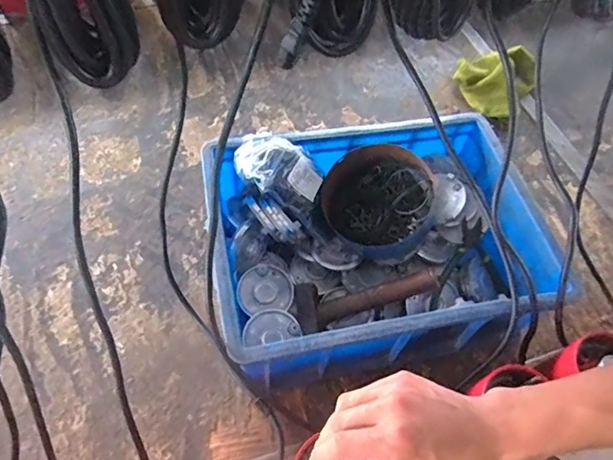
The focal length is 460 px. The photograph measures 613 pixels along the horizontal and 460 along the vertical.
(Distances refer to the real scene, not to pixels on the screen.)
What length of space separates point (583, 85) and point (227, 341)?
0.835 m

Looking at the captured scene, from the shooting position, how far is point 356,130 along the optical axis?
2.101ft

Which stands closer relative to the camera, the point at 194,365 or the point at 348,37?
the point at 348,37

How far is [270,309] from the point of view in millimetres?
608

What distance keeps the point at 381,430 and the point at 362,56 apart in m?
0.779

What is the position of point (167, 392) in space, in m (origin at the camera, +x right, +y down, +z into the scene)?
(-0.172, 0.202, 0.572)

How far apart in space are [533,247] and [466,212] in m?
0.094

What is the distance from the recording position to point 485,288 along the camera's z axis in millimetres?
616

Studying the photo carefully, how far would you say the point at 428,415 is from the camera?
34.5 cm

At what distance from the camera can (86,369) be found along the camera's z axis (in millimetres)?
582

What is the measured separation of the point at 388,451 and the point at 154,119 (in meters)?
0.691

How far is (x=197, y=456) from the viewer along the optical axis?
1.756 feet

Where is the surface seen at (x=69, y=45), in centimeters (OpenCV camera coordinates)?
(-17.1, -13.3, 33.4)

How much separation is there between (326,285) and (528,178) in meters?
0.419

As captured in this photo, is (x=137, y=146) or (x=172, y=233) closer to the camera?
(x=172, y=233)

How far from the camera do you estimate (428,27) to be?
0.444 metres

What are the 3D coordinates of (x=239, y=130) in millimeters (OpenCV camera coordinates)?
(-119, -178, 825)

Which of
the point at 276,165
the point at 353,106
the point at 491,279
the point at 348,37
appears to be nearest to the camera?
the point at 348,37

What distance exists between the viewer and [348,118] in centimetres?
85.2

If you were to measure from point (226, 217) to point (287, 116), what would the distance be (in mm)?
292

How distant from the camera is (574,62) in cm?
87.0

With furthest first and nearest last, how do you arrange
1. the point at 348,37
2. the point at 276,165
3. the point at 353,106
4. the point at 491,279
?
the point at 353,106 → the point at 491,279 → the point at 276,165 → the point at 348,37

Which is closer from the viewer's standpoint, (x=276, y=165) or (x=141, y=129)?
(x=276, y=165)
